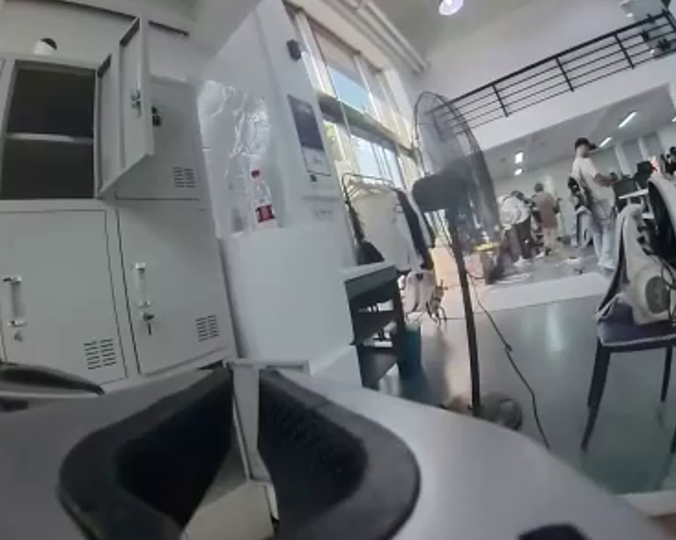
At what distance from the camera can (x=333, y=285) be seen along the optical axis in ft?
3.730

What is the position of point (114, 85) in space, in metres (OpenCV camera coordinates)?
(-0.529, -0.467, 0.449)

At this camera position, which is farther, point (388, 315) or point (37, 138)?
point (388, 315)

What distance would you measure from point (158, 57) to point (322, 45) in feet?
10.920

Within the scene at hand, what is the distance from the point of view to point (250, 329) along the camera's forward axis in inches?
31.68

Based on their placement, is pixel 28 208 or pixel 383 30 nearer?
pixel 28 208

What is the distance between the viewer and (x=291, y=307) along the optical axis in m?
0.919

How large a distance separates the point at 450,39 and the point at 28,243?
6.954m

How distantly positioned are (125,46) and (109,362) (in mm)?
809

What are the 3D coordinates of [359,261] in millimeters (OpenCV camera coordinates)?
(171, -65, 2299)

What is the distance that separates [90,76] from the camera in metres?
0.473

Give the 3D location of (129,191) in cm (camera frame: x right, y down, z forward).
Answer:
(-52.3, -19.7, 55.5)

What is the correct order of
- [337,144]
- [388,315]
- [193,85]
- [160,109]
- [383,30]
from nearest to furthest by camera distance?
[160,109] < [193,85] < [388,315] < [337,144] < [383,30]

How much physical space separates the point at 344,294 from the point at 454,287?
298.0 cm

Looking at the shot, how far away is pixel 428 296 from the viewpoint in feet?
9.313

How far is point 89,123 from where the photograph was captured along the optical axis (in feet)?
1.675

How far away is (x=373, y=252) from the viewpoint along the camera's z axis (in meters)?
2.271

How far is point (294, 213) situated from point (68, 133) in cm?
135.5

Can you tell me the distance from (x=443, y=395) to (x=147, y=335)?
1.587m

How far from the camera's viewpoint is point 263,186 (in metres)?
0.924

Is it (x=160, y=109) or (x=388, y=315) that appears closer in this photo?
(x=160, y=109)

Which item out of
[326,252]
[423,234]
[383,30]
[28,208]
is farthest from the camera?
[383,30]

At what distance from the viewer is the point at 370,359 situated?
72.71 inches
